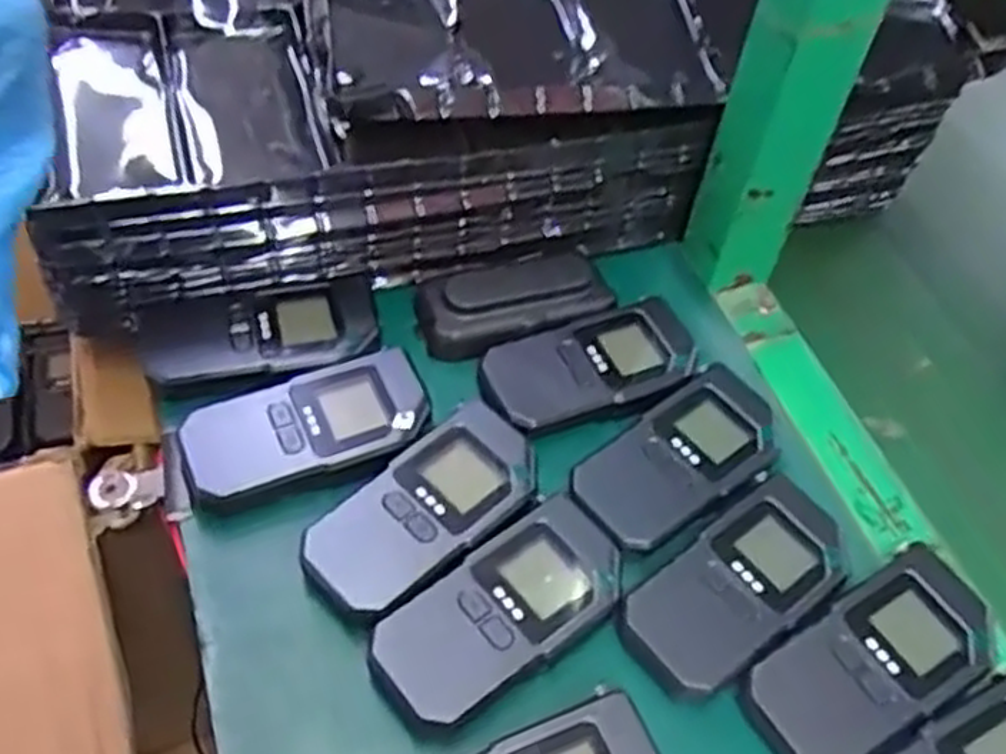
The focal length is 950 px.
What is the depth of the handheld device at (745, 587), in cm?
43.4
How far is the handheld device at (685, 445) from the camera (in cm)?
47.3
